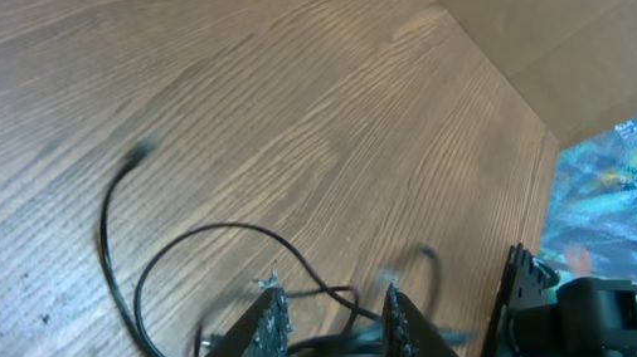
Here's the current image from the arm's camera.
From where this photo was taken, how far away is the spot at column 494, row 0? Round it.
79 cm.
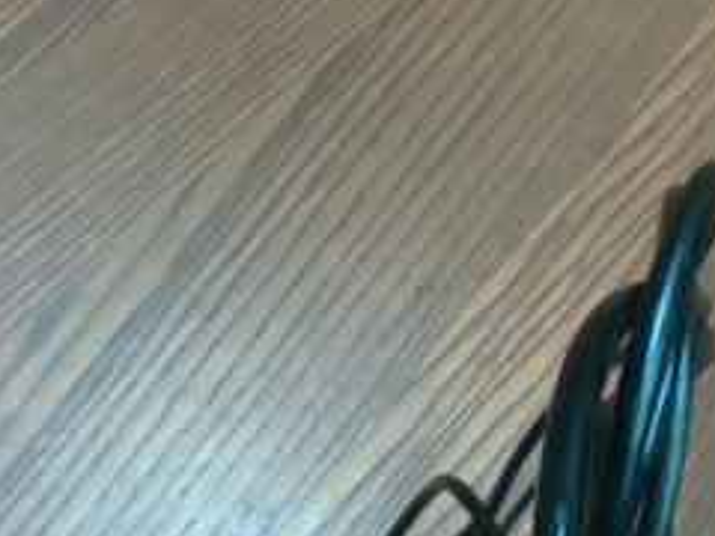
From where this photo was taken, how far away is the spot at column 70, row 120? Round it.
42 cm.
